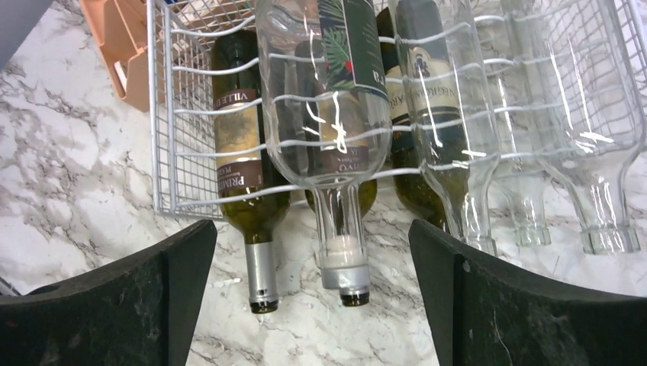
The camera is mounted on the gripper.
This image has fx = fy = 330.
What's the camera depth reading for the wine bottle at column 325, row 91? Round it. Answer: 20 cm
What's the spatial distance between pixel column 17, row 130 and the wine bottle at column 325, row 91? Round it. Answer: 49 cm
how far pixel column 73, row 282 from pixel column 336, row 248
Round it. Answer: 16 cm
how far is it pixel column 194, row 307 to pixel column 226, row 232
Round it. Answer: 28 cm
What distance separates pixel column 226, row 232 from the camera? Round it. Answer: 39 cm
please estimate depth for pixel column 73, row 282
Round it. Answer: 8 cm
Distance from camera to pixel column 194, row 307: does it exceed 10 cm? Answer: Yes
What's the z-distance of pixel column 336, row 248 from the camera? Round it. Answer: 22 cm
